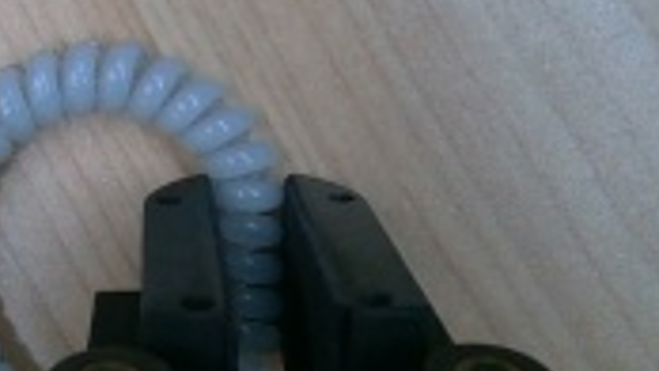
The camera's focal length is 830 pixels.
<question>Let me know the depth of pixel (395, 1).</question>
<answer>4.3 in</answer>
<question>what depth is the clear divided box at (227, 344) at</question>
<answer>not in the image</answer>
